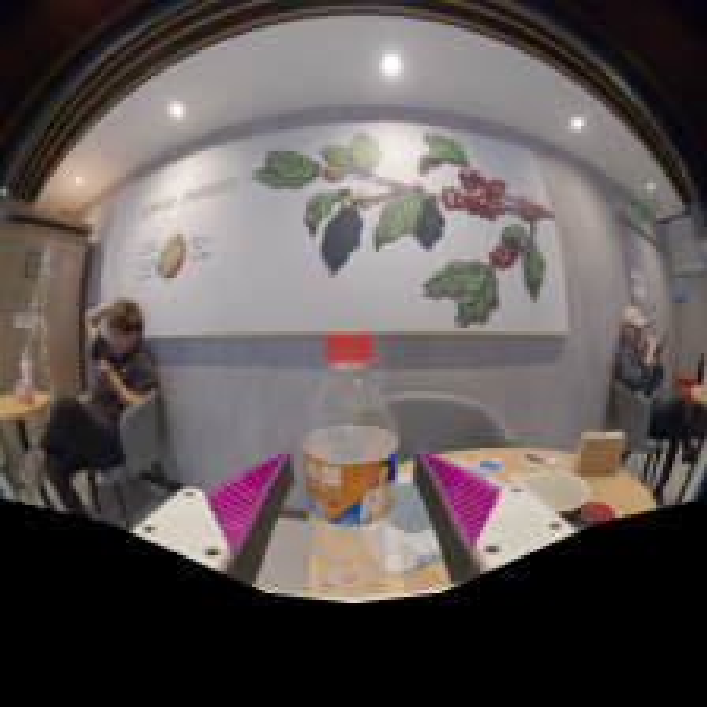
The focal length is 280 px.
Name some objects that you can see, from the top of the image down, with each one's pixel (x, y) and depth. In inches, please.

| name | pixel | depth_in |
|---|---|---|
| coffee cherry wall poster | [358, 203] | 46.9 |
| dark red lid | [339, 345] | 6.5 |
| gray chair | [430, 421] | 42.3 |
| gray chair | [140, 424] | 39.1 |

